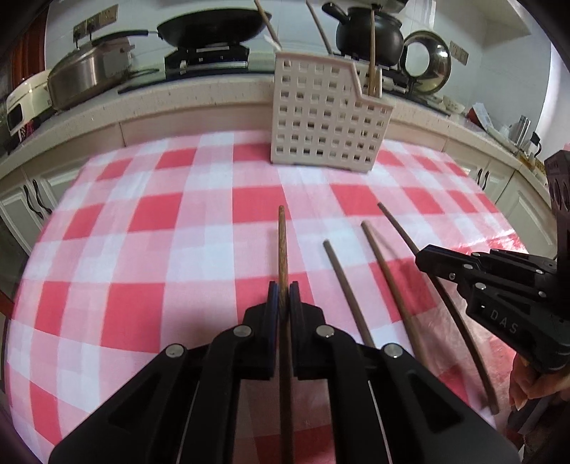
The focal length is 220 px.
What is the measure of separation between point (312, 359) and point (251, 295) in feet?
0.312

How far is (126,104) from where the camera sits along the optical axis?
240mm

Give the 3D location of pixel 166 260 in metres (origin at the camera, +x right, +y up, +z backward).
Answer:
(-0.099, -0.021, -0.166)

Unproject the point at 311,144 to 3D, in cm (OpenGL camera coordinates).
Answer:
(3.4, 11.1, -25.4)

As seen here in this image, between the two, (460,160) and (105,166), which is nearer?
(105,166)

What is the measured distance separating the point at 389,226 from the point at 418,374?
0.626ft

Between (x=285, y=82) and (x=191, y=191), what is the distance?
0.521ft

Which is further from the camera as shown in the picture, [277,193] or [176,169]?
[176,169]

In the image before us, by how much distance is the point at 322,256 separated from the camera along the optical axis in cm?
18.4

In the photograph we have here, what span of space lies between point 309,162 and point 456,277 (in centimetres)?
21.7

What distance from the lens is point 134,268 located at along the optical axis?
156 millimetres

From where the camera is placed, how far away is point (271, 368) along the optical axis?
61 millimetres

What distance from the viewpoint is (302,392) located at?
11.1cm

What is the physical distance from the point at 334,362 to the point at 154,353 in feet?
0.406

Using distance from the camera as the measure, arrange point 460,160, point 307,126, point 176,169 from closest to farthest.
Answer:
point 307,126 → point 176,169 → point 460,160

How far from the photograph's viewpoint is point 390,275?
172mm

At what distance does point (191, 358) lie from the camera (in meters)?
0.064

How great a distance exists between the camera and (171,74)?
1.170ft

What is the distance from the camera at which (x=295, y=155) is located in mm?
265

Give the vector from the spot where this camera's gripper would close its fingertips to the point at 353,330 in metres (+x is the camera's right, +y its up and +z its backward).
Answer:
(0.049, -0.033, -0.010)

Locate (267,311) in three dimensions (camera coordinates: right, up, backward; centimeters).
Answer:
(-0.7, -3.2, -8.9)

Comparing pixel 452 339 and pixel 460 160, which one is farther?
pixel 460 160

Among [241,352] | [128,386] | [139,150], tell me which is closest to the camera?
[128,386]

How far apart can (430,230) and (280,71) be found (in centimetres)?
24.6

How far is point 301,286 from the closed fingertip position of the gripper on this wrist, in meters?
0.035

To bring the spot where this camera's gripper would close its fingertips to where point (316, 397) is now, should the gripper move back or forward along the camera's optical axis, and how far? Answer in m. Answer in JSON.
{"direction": "back", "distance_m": 0.022}

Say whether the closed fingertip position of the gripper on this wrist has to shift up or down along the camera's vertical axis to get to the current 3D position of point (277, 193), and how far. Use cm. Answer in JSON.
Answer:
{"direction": "up", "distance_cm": 7.9}
